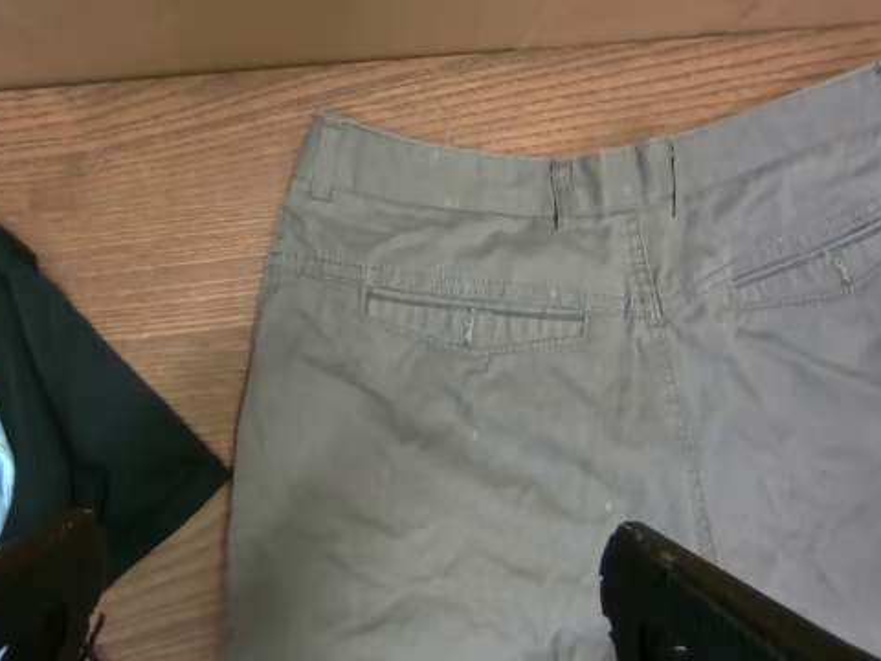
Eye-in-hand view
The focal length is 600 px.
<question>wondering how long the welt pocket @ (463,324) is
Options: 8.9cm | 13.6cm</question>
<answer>13.6cm</answer>
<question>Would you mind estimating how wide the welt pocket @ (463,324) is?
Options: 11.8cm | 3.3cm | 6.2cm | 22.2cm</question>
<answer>3.3cm</answer>
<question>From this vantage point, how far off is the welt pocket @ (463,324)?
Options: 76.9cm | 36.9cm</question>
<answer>36.9cm</answer>
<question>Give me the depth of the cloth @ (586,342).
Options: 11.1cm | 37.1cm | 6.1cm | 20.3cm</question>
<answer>37.1cm</answer>
